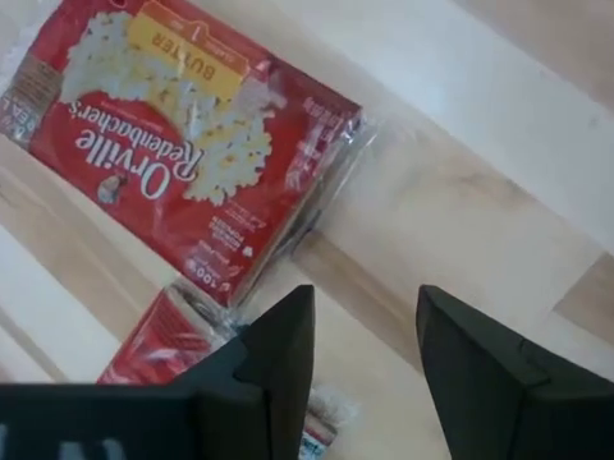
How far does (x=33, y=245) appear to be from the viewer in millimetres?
225

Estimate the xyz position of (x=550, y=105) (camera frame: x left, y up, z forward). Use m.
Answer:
(-0.099, 0.051, 0.164)

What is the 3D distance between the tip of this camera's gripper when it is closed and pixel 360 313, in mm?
81

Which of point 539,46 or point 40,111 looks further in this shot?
point 40,111

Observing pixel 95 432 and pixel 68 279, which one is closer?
pixel 95 432

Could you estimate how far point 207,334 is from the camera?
0.17m

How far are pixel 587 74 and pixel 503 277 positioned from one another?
88 mm

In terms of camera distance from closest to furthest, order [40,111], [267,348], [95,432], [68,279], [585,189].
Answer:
[95,432], [267,348], [585,189], [40,111], [68,279]

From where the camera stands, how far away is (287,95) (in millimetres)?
158

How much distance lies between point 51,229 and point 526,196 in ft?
0.75

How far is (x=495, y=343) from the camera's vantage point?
7.0 cm

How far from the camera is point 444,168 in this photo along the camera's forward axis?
17.6cm

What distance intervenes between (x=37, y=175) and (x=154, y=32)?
0.337 feet

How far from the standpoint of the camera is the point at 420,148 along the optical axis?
0.18m

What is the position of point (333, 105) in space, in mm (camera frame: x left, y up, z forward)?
(-10, 46, 154)

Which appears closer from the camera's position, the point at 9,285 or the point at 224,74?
the point at 224,74

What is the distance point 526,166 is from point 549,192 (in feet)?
0.05

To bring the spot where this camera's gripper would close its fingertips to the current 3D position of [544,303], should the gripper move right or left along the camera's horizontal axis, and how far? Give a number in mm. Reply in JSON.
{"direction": "right", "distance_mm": 83}

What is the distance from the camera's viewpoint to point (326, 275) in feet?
0.62

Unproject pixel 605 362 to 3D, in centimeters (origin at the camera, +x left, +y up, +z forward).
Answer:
(-12.3, -5.4, 16.3)

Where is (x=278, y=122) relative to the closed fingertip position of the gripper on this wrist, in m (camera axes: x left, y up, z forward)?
(0.027, 0.060, 0.051)

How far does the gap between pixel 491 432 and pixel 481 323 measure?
0.02 metres

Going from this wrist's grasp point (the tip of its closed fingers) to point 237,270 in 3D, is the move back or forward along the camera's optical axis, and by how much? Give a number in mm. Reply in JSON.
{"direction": "forward", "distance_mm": 56}

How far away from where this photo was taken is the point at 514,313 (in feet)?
0.56

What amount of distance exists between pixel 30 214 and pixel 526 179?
0.24m

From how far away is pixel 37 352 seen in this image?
22.7cm

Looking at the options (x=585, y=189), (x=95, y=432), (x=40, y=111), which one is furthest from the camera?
(x=40, y=111)
